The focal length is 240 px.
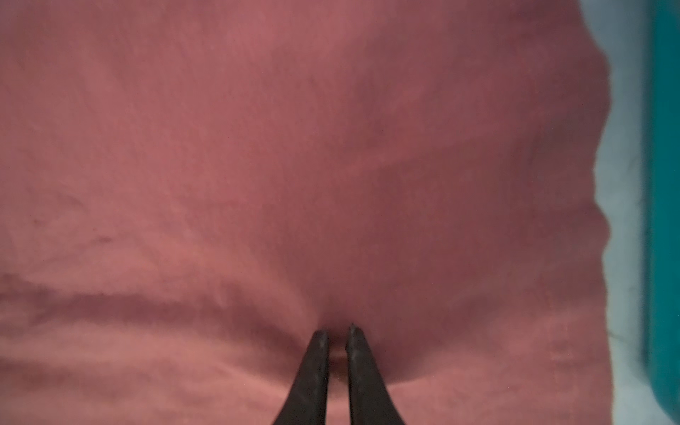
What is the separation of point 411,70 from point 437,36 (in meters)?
0.01

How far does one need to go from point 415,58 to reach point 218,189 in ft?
0.27

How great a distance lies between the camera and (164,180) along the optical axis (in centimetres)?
8.6

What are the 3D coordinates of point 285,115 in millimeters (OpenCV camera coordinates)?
(-18, -31, 84)

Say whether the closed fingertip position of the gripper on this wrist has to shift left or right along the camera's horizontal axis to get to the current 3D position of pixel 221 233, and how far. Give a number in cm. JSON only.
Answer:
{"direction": "left", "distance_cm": 4.3}

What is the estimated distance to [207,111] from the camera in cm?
8.3

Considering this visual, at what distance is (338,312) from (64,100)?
119 millimetres

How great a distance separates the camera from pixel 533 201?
3.60 inches

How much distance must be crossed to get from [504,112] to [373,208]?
0.06 m

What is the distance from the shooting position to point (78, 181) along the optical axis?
0.09 m

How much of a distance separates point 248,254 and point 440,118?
0.08m

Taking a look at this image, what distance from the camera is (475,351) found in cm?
9.9

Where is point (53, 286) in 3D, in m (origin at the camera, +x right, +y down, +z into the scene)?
(-0.106, 0.027, 0.089)

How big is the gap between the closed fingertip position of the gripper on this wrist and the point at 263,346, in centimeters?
3.0

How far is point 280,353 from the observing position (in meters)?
0.10

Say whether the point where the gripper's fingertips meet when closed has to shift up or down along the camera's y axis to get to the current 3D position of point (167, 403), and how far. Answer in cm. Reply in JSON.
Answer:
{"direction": "down", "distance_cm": 2.4}

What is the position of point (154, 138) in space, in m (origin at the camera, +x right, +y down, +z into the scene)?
(-0.064, -0.023, 0.083)

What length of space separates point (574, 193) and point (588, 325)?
0.174 ft

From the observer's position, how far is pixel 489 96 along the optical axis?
84 millimetres

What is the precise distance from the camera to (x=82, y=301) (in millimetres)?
91

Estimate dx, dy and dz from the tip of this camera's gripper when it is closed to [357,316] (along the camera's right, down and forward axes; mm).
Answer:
(8, -11, 1)

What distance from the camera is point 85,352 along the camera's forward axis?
94 mm
